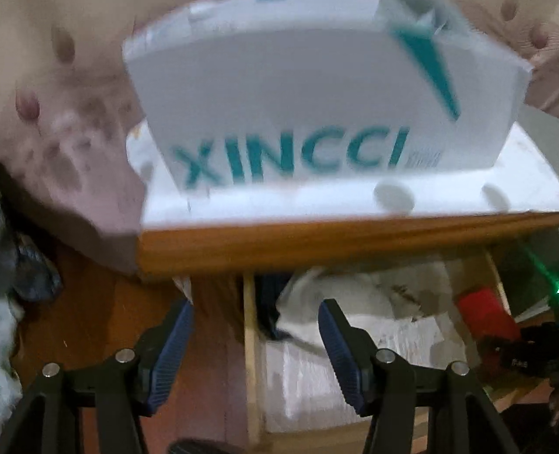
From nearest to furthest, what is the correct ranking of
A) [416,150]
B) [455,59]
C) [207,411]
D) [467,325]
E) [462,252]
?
[455,59] → [416,150] → [467,325] → [462,252] → [207,411]

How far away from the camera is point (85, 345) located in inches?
21.67

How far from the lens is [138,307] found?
62.0cm

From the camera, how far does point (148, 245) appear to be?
0.559ft

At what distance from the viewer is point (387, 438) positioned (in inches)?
1.77

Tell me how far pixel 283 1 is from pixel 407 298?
41.8 centimetres

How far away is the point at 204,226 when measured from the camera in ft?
0.568

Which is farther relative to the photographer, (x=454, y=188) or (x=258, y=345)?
(x=258, y=345)

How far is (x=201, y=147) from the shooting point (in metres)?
0.159

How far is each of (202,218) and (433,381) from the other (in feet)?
0.529

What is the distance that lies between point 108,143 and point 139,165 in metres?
0.117

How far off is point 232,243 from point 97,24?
1.469 feet

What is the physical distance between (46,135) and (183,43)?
506mm

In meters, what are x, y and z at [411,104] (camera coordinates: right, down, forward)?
(0.085, -0.077, 0.141)

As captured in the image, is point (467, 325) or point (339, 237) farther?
point (467, 325)

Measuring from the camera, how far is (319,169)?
0.606ft

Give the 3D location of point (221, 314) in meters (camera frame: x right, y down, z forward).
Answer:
(-0.136, 0.211, 0.610)

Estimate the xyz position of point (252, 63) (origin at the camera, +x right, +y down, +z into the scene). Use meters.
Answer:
(-0.012, -0.082, 0.117)

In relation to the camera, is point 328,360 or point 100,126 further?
point 100,126

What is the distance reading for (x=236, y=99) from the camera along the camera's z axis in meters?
0.134

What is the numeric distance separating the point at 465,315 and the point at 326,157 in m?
0.304

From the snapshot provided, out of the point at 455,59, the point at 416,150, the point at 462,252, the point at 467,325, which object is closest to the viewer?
the point at 455,59

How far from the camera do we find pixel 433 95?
0.135m
